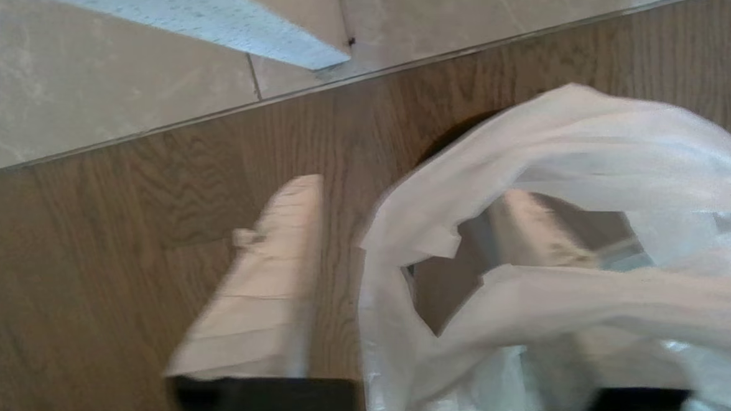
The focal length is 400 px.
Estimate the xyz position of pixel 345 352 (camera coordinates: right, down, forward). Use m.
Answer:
(-0.025, 0.182, 0.493)

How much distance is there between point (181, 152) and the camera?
0.460 m

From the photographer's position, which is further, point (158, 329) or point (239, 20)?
point (158, 329)

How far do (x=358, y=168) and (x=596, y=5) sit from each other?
0.280 m

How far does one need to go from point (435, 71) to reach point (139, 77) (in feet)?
1.060

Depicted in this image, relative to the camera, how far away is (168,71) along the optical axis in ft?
1.448

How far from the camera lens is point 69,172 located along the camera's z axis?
483 millimetres

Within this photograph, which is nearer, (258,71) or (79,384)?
(258,71)

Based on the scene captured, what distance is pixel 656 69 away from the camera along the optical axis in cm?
38.7

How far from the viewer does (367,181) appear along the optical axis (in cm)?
44.1

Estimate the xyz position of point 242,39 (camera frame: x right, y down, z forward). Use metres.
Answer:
(-0.070, -0.095, 0.232)

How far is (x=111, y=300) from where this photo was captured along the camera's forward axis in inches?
20.33

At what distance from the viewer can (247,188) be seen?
0.460 meters

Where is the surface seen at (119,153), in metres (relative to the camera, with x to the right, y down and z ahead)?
(-0.286, -0.060, 0.470)

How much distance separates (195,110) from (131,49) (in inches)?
3.70

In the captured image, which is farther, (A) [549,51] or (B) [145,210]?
(B) [145,210]

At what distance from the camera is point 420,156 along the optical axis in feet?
1.407

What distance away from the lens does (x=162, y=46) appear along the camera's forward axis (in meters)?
0.437

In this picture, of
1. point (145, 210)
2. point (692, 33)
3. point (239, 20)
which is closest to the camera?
point (239, 20)

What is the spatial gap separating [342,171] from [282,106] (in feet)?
0.311

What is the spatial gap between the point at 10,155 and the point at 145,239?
189 millimetres

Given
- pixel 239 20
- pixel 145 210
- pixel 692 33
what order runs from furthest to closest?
1. pixel 145 210
2. pixel 692 33
3. pixel 239 20

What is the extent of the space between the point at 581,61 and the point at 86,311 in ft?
2.154
